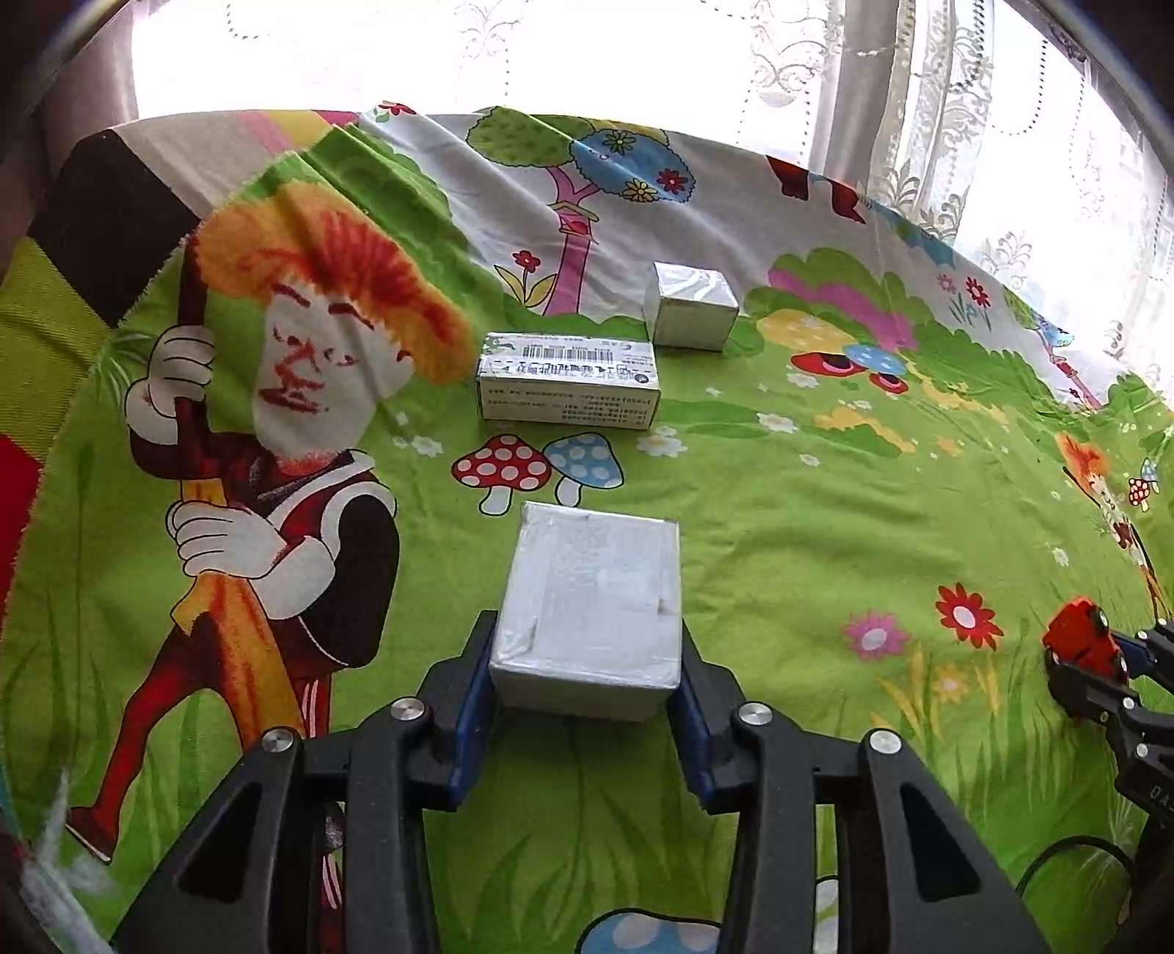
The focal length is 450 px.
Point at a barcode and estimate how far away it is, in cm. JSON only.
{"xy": [544, 352], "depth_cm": 17.9}
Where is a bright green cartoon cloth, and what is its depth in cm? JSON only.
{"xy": [902, 465], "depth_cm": 18.7}
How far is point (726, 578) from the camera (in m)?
0.142
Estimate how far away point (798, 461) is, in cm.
18.2
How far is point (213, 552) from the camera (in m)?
0.098
